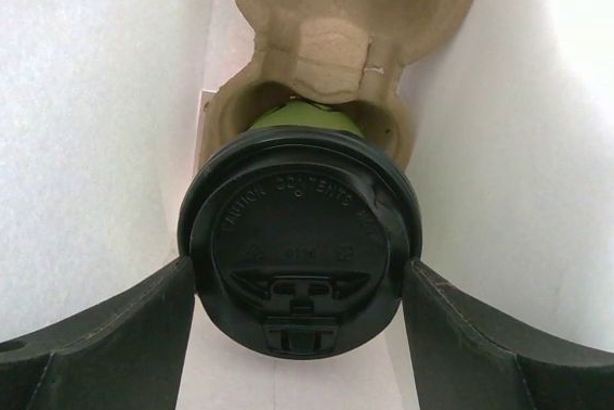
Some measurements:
| the black lid grip opening | 8 cm |
